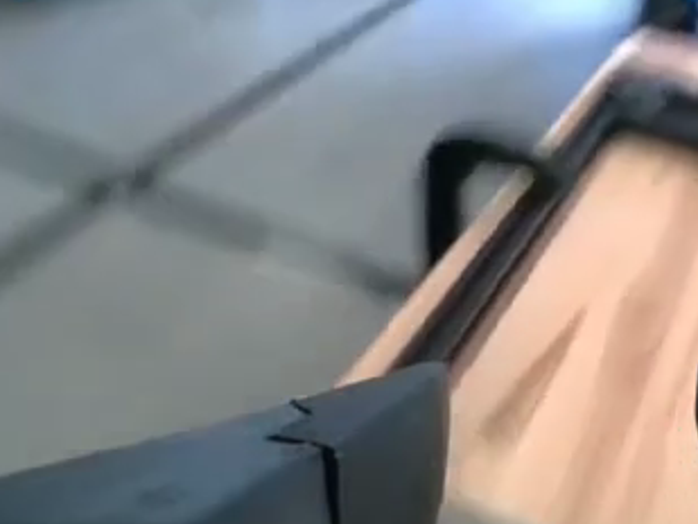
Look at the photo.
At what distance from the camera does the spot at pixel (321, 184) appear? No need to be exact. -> It's 202 centimeters away.
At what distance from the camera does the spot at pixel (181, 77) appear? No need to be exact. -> It's 258 centimeters away.
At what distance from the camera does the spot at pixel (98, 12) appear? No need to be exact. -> It's 305 centimeters away.
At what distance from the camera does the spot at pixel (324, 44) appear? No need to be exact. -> It's 272 centimeters away.
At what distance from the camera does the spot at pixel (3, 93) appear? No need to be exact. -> It's 257 centimeters away.
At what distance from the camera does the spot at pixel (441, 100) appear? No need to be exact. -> It's 233 centimeters away.
